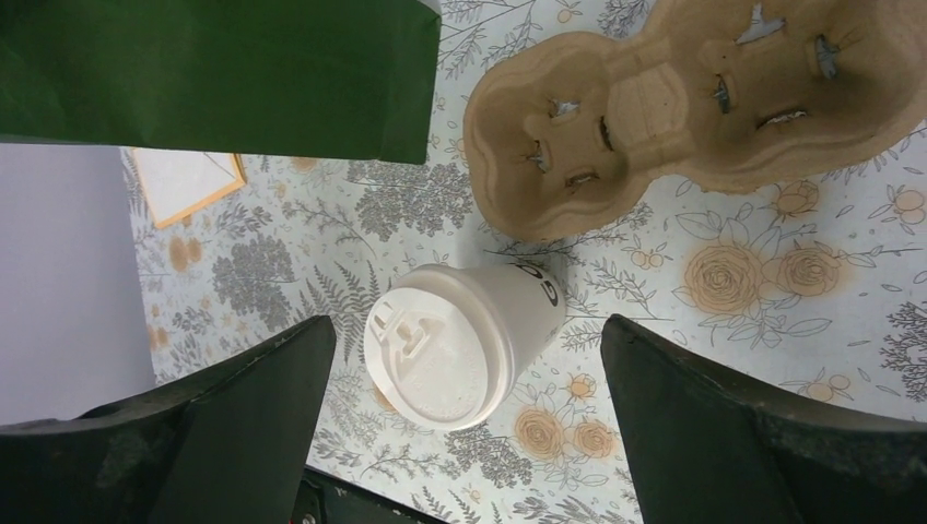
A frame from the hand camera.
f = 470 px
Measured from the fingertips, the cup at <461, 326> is 7.6 centimetres away.
